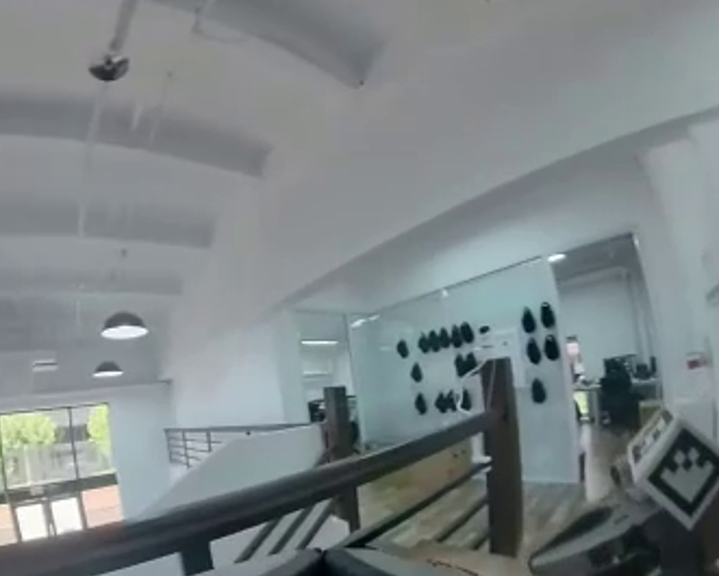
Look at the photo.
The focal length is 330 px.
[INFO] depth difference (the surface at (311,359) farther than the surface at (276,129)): 120 centimetres
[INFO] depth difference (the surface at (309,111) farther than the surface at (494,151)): 119 centimetres
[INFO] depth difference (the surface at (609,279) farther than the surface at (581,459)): 283 centimetres
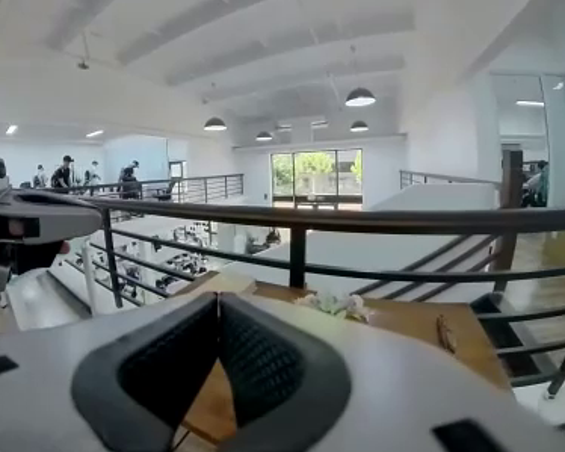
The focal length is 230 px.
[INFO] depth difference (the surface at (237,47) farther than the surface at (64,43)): 187 centimetres
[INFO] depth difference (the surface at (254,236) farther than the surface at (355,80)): 343 centimetres
